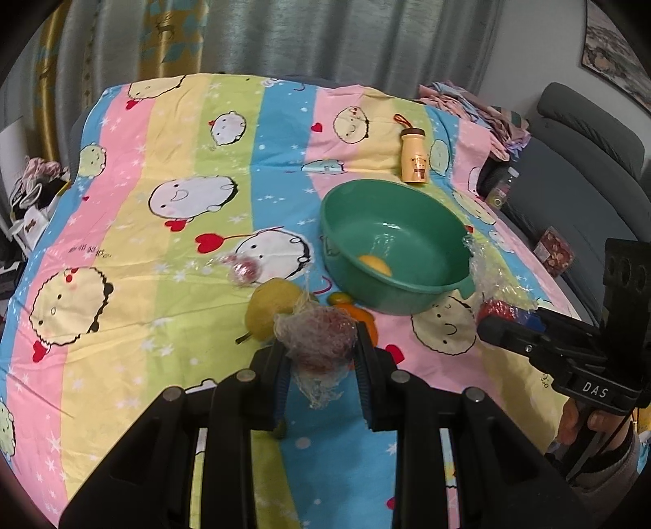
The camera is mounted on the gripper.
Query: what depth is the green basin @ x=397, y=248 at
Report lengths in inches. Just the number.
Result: 14.5
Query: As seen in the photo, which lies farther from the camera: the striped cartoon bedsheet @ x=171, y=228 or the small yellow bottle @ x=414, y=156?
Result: small yellow bottle
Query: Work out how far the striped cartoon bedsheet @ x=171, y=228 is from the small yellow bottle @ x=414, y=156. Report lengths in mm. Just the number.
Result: 528
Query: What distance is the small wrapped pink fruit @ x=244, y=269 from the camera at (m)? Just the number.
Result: 0.264
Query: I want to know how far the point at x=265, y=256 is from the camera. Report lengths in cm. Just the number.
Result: 31.2
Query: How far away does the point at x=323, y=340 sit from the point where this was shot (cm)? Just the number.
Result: 9.2
